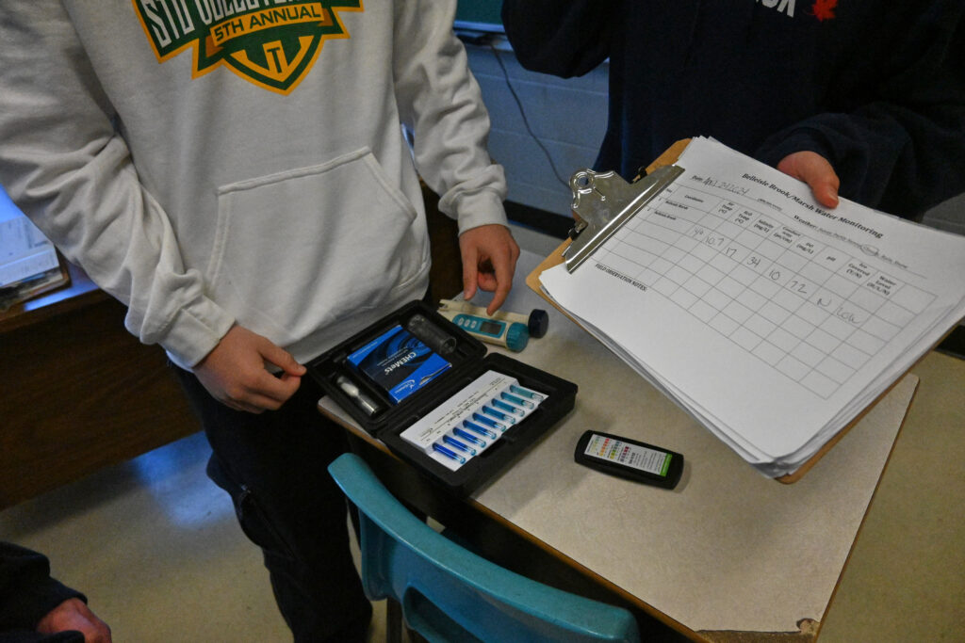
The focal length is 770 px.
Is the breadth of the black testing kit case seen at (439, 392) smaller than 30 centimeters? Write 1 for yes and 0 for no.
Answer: 1
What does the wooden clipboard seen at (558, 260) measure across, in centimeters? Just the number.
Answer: 20.9
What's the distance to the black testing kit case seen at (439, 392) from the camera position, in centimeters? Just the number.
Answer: 80.3
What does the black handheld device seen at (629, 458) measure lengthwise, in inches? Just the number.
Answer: 4.2
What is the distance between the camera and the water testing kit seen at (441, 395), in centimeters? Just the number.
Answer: 79.6
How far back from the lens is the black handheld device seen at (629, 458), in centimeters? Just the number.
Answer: 74.9
